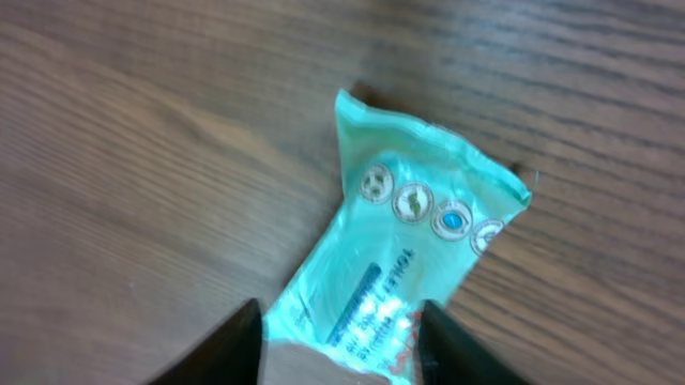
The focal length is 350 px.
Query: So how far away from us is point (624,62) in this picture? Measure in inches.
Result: Approximately 4.7 in.
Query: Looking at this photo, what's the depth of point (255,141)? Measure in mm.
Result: Approximately 156 mm.
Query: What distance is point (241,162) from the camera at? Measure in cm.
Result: Approximately 16.0 cm.
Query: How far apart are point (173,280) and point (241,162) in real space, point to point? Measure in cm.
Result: Approximately 8.7 cm.
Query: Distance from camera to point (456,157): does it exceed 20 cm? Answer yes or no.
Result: No.
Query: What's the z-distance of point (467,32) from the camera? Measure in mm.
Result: Approximately 126 mm.
